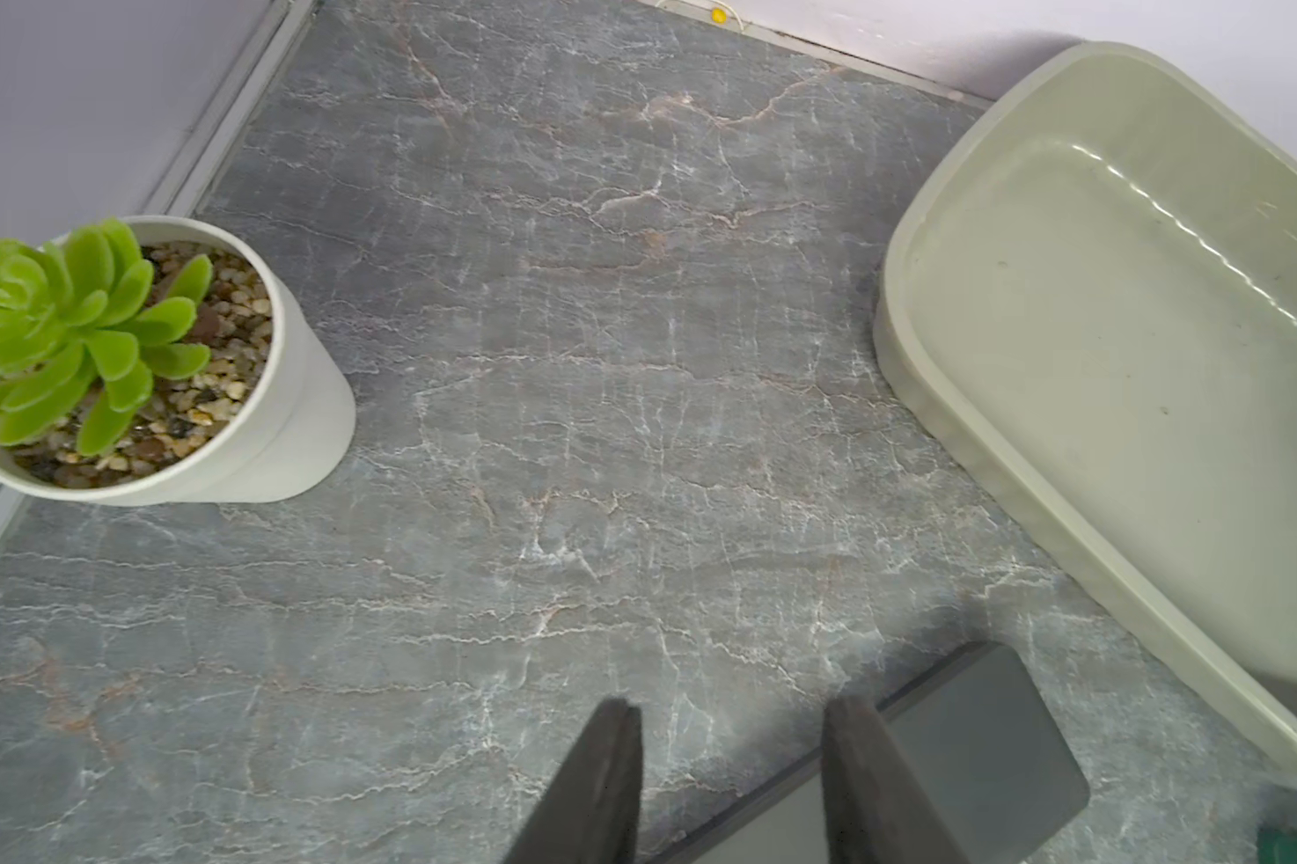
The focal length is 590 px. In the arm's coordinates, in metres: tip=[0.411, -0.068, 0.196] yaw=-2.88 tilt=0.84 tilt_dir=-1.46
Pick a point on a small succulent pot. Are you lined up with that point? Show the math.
Small succulent pot: at (284, 441)
Where the gripper would land if lowered vertically: (655, 665)
Error right in the picture ≈ -0.141 m
Error up in the picture ≈ 0.075 m
Picture right, in the arm's axes = (cos(yaw), sin(yaw)) = (cos(-2.88), sin(-2.88)) = (-0.966, -0.259)
Picture up, in the arm's axes = (-sin(yaw), cos(yaw)) = (0.259, -0.966)
Move = error right * picture right + error up * picture up = -0.141 * (-0.966, -0.259) + 0.075 * (0.259, -0.966) = (0.156, -0.036) m
New position = tip + move = (0.411, -0.068) + (0.156, -0.036) = (0.567, -0.104) m
Distance to move = sqrt(0.156^2 + (-0.036)^2) = 0.160 m
Lined up (within 0.02 m)? 0.160 >= 0.02, so no
